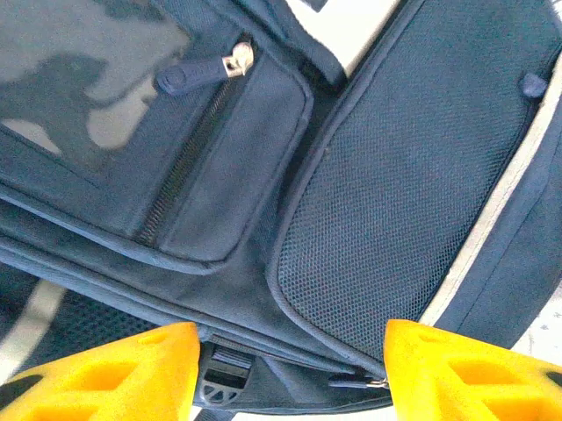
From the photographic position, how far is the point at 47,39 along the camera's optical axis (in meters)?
0.127

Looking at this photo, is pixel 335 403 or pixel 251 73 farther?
pixel 335 403

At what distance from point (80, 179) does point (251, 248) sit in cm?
7.9

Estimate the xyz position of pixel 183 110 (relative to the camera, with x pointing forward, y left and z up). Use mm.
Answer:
(152, 45, 44)

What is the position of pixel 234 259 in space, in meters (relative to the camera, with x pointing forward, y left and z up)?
(0.164, 0.024, -0.023)

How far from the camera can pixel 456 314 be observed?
192 millimetres

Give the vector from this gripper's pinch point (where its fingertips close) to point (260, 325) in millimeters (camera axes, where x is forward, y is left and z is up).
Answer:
(77, 14, -22)

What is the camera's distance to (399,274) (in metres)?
0.181

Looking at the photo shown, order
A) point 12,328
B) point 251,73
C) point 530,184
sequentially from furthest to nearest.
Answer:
point 530,184 → point 251,73 → point 12,328

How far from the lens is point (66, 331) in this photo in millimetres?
147

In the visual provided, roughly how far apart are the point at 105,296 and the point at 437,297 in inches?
6.47

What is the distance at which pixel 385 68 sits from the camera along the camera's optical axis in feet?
0.580

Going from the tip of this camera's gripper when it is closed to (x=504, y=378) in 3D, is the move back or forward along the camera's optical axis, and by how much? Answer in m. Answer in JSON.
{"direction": "back", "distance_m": 0.028}

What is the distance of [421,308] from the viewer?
0.185 meters

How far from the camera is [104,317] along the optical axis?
0.156 m

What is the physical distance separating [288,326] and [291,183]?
0.238ft

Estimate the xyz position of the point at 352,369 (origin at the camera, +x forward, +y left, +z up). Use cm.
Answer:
(20.2, -4.0, -9.4)

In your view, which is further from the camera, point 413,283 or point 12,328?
point 413,283

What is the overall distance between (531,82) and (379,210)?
0.127 meters

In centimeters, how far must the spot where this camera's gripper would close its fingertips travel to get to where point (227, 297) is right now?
7.7

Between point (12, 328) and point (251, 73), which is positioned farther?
point (251, 73)

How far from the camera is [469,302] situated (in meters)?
0.195

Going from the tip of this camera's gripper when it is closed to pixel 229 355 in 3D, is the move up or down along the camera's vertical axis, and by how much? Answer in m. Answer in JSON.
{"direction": "down", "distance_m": 0.042}

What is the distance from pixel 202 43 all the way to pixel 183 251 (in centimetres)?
9.6

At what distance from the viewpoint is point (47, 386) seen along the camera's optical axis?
0.061 m

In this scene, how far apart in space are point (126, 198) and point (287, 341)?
10.6cm

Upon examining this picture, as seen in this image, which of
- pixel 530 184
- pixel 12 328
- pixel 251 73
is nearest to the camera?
pixel 12 328
